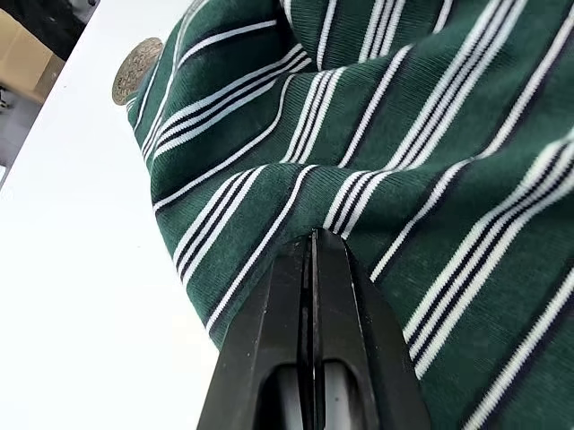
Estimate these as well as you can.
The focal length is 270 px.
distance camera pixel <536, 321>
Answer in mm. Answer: 74 mm
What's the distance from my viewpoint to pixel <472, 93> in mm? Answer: 93 mm
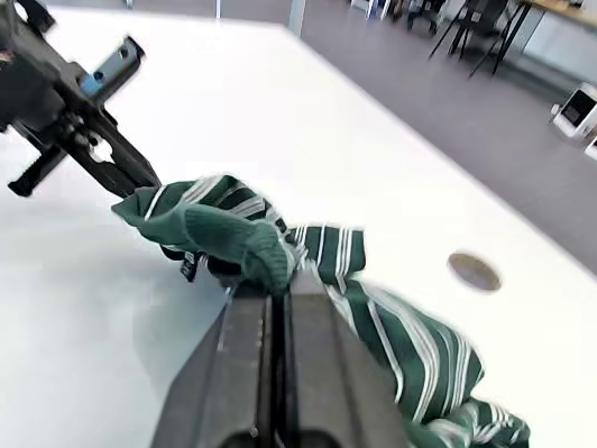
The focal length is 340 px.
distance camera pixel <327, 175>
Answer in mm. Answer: 416 mm
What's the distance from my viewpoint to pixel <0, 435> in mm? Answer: 170 mm
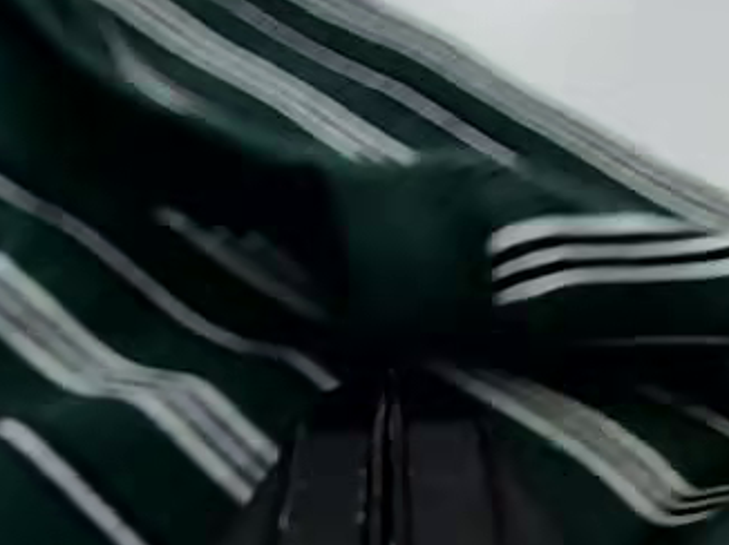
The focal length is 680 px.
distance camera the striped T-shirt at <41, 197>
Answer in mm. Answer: 113 mm
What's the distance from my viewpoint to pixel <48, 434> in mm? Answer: 95 mm
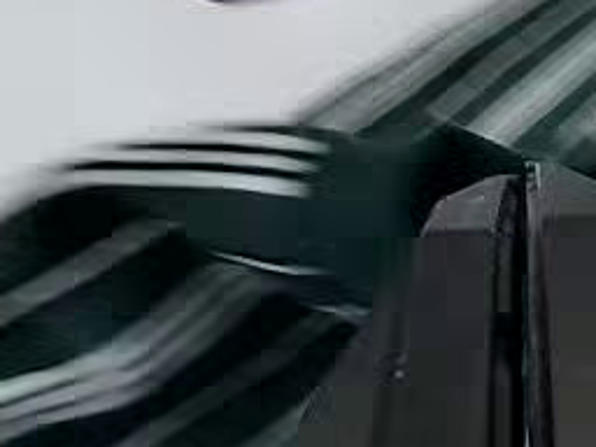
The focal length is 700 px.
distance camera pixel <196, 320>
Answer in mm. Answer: 194 mm
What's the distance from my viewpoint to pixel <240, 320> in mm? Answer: 191 mm
